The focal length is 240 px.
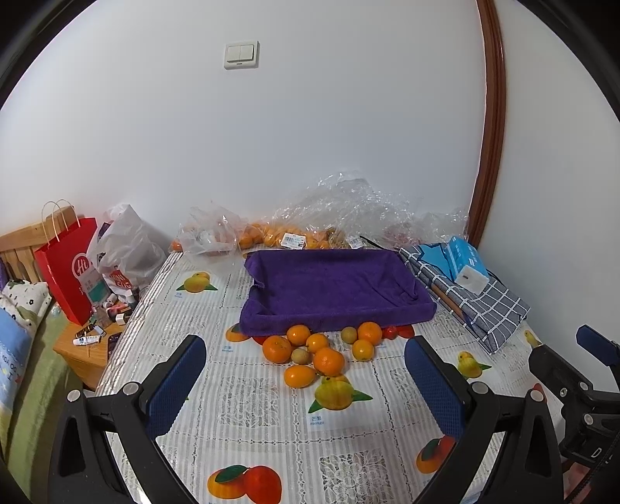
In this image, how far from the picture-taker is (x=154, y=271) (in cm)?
58.9

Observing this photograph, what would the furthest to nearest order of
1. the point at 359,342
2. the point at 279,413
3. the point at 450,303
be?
1. the point at 450,303
2. the point at 359,342
3. the point at 279,413

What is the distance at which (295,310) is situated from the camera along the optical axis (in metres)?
0.417

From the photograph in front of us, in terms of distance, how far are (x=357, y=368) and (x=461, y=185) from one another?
0.714 meters

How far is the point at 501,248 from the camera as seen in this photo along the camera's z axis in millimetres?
608

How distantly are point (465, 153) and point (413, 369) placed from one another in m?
0.819

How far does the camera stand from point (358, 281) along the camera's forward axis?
0.503 metres

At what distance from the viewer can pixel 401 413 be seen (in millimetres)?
258

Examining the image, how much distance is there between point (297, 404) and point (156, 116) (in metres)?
0.745

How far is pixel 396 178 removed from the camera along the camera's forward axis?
640 millimetres

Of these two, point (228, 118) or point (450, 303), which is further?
point (228, 118)

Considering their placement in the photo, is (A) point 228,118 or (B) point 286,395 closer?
(B) point 286,395

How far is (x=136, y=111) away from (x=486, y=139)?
1106 millimetres

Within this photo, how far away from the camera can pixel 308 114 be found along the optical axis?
52.9cm

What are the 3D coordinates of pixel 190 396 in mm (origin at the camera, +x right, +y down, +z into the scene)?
(-155, 170, 258)

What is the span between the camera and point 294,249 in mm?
589

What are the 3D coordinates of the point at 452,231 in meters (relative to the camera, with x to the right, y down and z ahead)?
(0.490, -0.125, 0.683)

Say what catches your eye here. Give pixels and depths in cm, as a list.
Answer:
- purple tray [333,287]: 48.0 cm
- small red fruit [390,332]: 37.2 cm
- worktop [271,419]: 24.9 cm
